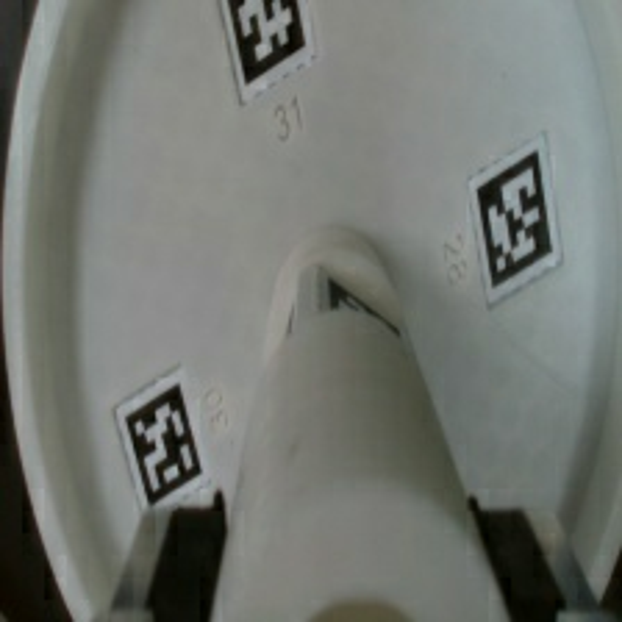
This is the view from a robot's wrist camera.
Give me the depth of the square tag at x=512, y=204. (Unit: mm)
143

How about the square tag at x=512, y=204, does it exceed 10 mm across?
Yes.

